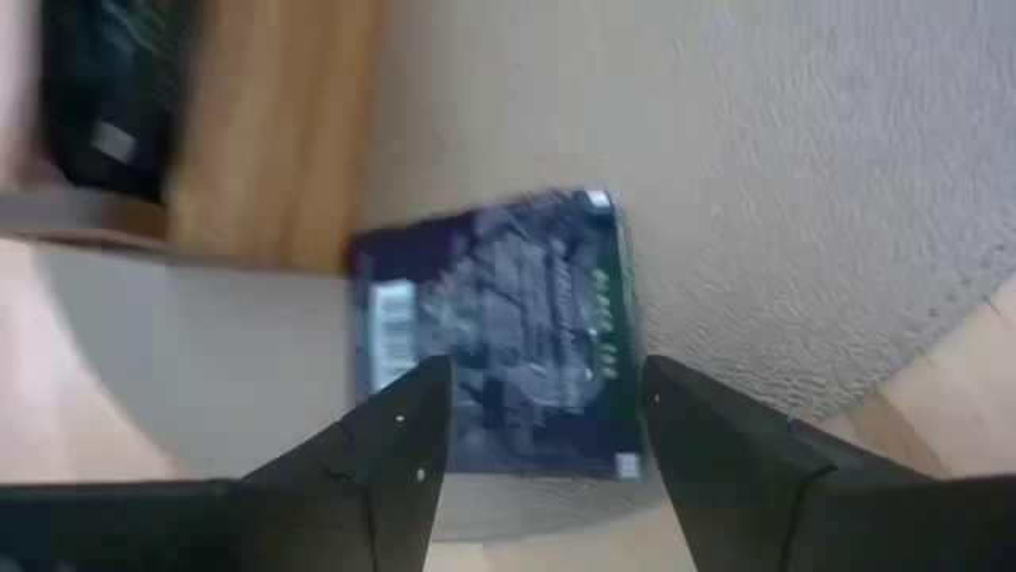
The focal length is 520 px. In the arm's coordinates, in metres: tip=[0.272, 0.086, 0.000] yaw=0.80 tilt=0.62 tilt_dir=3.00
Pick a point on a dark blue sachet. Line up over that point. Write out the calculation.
Dark blue sachet: at (496, 326)
Where the gripper would land: (557, 376)
Gap right in the picture ≈ -0.015 m
Gap up in the picture ≈ 0.011 m
Picture right, in the arm's axes = (cos(yaw), sin(yaw)) = (cos(0.80), sin(0.80)) = (0.697, 0.717)
Picture up, in the arm's axes = (-sin(yaw), cos(yaw)) = (-0.717, 0.697)
Move = gap right × picture right + gap up × picture up = -0.015 × (0.697, 0.717) + 0.011 × (-0.717, 0.697) = (-0.018, -0.003) m
Target = tip + move = (0.272, 0.086) + (-0.018, -0.003) = (0.254, 0.083) m
Length of the move = √((-0.018)² + (-0.003)²) = 0.018 m
Lined up before moving (within 0.02 m)? 0.018 < 0.02, so yes
